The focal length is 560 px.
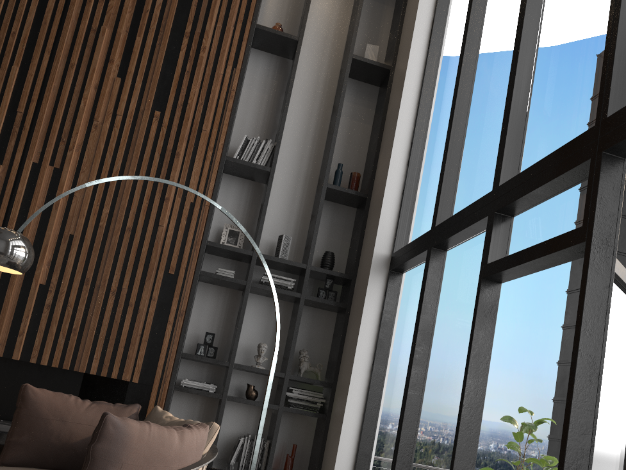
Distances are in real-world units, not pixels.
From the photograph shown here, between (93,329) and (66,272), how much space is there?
20.5 inches

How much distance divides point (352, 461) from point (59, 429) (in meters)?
2.31

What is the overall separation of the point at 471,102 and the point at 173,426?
10.3 ft

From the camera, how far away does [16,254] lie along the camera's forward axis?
2939 mm

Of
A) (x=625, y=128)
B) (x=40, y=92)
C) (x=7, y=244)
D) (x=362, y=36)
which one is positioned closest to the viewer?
(x=625, y=128)

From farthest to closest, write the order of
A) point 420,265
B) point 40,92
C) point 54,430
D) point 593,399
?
point 40,92 > point 420,265 > point 54,430 > point 593,399

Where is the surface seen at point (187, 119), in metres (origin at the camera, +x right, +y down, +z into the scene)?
(-1.10, -0.99, 5.11)

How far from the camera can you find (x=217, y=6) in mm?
5476

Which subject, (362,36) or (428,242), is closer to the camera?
(428,242)

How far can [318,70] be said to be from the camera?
6.11 meters

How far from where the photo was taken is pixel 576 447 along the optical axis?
2097 mm

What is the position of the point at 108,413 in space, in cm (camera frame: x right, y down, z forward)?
(-92, 80, 242)

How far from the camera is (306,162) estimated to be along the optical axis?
5.83 metres

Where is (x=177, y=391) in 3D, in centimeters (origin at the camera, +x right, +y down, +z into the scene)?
(-124, 142, 499)

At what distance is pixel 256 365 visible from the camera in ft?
16.4

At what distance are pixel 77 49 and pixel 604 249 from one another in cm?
451

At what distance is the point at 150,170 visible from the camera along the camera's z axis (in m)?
4.97

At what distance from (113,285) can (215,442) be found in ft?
5.20

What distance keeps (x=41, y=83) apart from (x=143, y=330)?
2232mm

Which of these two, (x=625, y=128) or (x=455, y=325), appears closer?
(x=625, y=128)

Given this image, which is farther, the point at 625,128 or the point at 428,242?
the point at 428,242

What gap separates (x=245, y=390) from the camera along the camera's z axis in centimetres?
512

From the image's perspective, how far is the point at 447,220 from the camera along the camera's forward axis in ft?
12.8
